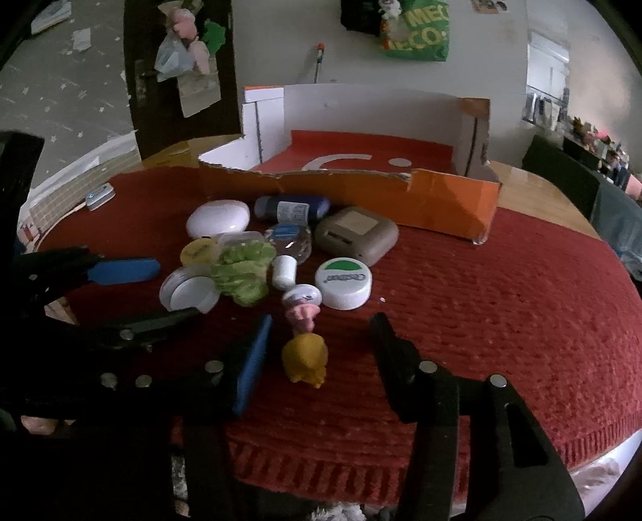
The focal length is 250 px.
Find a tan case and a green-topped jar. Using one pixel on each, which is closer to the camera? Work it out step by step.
Tan case: pixel (355, 235), depth: about 15.9 cm
Green-topped jar: pixel (343, 283), depth: about 13.4 cm
Compare the depths: 13.4 < 15.9
Closer to the camera: green-topped jar
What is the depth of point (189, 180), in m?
0.31
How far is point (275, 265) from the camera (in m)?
0.15
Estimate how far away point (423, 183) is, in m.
0.15
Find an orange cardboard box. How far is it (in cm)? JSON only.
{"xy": [361, 196], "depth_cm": 17.8}
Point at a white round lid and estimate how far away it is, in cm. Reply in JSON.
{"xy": [189, 293], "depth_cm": 13.6}
